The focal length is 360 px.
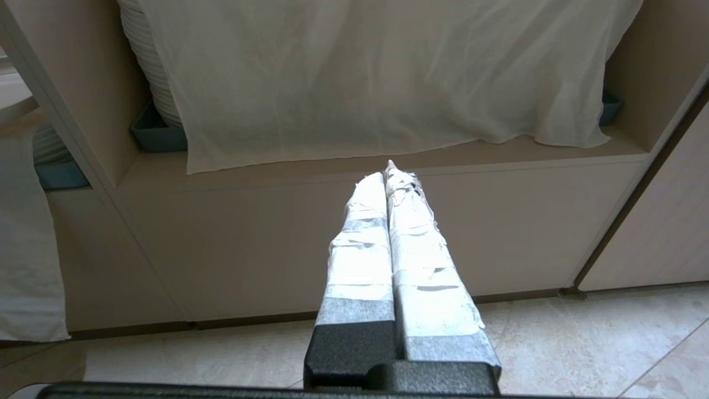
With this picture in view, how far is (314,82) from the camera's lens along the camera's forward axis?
1.731ft

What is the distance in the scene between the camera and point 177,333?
0.785m

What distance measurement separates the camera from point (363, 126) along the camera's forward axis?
0.558 meters

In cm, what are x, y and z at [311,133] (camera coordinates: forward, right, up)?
(56.2, -6.9, 10.9)

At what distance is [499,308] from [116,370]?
2.736ft

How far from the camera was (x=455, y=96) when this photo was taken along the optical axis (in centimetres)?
55.1

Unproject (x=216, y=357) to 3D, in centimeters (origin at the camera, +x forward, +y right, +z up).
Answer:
(74.8, -29.4, -32.6)

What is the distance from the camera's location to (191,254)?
0.619 metres

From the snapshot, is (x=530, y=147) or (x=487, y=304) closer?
(x=530, y=147)

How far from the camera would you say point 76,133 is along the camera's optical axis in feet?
1.492

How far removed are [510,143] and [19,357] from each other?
42.59 inches

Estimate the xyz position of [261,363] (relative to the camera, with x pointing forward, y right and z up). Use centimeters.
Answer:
(73.8, -19.6, -33.4)

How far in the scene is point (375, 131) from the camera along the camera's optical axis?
56.2 centimetres

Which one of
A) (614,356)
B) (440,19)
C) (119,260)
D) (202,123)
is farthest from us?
(614,356)

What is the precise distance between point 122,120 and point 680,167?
0.894 m

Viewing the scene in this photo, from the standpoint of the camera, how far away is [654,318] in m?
0.795

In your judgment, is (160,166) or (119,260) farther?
(119,260)

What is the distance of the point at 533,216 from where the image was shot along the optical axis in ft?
2.059

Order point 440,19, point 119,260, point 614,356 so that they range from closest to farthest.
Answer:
point 440,19
point 119,260
point 614,356

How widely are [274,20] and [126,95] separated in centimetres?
27.5

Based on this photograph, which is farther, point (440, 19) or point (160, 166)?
point (160, 166)

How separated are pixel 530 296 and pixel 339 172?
56.3 centimetres

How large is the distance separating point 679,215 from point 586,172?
0.257 m
